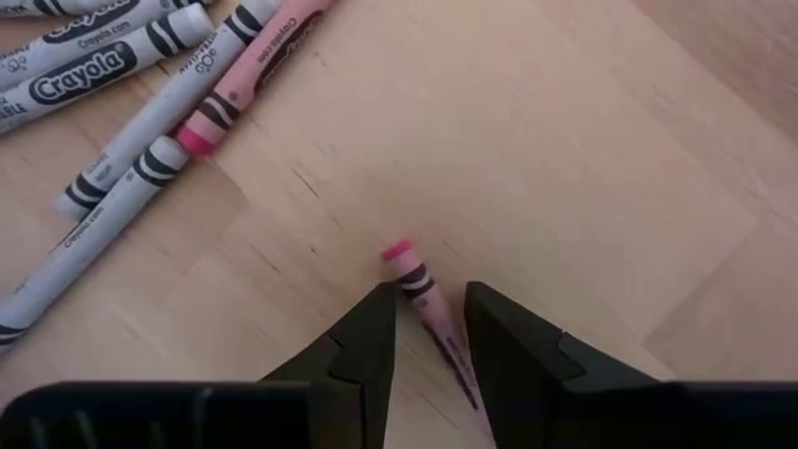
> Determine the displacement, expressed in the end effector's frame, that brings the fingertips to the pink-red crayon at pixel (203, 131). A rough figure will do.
6 cm left, 4 cm up, 1 cm forward
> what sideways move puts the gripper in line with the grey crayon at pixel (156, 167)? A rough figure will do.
7 cm left
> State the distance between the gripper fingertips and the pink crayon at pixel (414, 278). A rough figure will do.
1 cm
